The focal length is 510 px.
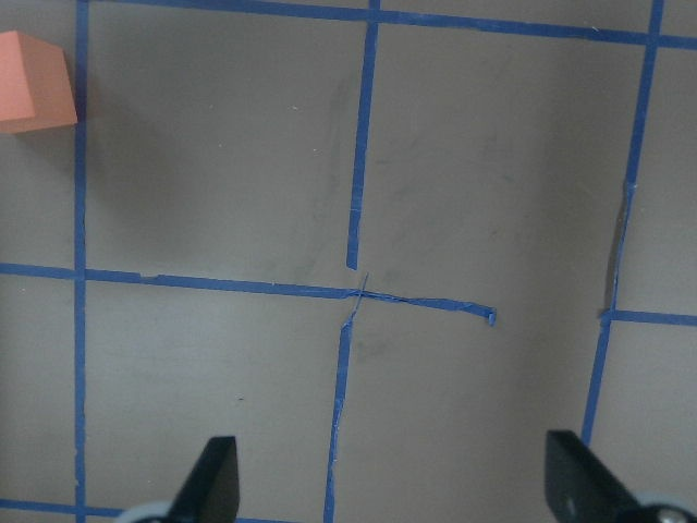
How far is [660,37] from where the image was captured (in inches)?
16.55

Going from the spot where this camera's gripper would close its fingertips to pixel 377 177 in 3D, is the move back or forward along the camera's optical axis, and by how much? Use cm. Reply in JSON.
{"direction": "forward", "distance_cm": 28.1}

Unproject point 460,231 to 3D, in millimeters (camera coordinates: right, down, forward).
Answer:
(98, -28, 449)

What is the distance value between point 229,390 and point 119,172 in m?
0.22

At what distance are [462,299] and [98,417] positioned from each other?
36.0 centimetres

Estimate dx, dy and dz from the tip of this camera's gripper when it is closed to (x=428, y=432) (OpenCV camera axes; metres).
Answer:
(0.063, 0.103, 0.321)

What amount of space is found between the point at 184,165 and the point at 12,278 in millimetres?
191

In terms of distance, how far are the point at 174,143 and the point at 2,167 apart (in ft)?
0.51

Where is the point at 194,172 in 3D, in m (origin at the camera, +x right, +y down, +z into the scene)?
(-0.136, -0.079, 0.441)

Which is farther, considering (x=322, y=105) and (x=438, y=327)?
(x=438, y=327)

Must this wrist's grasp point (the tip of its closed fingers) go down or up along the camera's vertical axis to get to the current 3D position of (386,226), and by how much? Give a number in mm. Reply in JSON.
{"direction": "up", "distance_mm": 91}

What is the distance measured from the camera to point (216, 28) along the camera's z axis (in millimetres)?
421

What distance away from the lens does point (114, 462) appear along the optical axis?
0.49m

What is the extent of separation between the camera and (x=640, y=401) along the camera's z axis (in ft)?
1.56

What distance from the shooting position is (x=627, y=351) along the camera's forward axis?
46.7cm

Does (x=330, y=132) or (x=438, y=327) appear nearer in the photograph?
(x=330, y=132)

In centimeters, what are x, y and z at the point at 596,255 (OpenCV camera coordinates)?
(22.1, -0.7, 45.2)

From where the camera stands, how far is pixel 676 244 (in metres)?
0.45

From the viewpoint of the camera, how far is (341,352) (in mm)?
468

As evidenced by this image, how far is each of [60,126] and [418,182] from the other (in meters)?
0.31

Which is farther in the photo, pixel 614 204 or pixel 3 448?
pixel 3 448

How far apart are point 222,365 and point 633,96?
433mm

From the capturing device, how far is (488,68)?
0.42 meters

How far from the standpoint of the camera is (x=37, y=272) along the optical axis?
0.46 metres

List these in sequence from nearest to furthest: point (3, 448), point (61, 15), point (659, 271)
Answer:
point (61, 15) < point (659, 271) < point (3, 448)

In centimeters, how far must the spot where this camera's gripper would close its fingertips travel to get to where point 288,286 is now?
30.7

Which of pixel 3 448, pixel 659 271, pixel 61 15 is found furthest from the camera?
pixel 3 448
